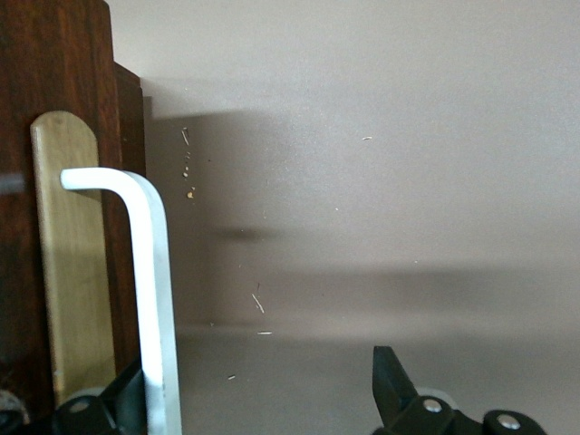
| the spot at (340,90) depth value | 25cm |
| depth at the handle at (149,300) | 12cm |
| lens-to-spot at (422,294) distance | 25cm |
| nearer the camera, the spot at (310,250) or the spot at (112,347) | the spot at (112,347) |
